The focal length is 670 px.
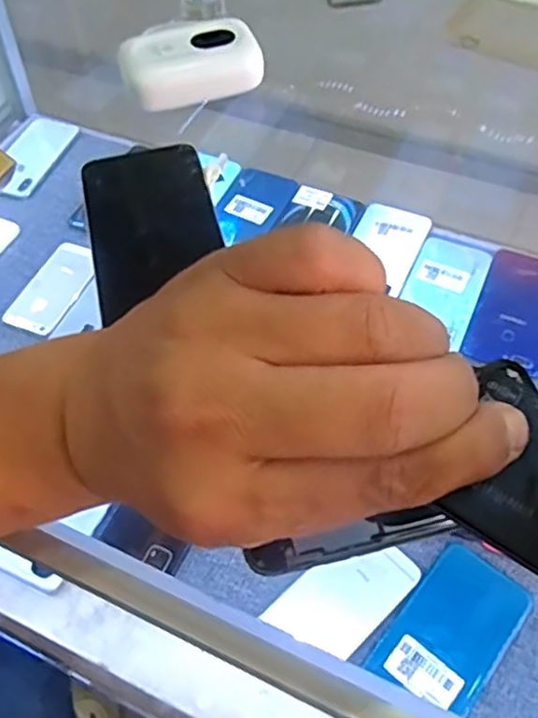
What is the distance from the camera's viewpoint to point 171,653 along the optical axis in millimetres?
499

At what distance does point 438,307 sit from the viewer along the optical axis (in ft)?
2.207

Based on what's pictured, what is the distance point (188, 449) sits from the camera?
165 mm

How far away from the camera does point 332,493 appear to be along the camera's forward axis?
0.554 feet

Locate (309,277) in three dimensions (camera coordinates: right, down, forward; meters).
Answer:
(0.011, -0.021, 0.174)

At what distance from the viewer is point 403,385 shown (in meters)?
0.161

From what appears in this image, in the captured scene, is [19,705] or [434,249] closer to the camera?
[19,705]

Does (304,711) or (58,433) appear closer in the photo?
(58,433)

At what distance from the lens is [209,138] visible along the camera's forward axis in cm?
82.9

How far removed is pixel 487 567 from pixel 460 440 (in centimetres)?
39.8

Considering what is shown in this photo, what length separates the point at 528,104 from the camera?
873 millimetres

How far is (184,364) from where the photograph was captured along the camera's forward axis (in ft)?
0.558

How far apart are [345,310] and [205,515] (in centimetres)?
6.3

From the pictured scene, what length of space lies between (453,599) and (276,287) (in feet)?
1.366

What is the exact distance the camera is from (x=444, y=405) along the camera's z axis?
0.562ft

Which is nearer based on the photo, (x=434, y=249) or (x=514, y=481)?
(x=514, y=481)

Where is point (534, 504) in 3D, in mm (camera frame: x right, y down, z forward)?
(73, 40, 184)

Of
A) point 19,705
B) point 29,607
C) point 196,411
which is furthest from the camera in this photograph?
point 19,705

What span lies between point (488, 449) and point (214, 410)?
7.4 cm

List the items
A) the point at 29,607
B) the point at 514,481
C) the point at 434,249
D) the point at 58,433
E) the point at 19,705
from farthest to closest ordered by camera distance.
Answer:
the point at 434,249, the point at 19,705, the point at 29,607, the point at 58,433, the point at 514,481

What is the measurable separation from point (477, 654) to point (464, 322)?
1.001 ft

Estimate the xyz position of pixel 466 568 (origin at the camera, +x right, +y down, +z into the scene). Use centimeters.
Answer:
(15.5, 16.5, 52.4)

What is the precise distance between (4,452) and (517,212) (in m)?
0.671
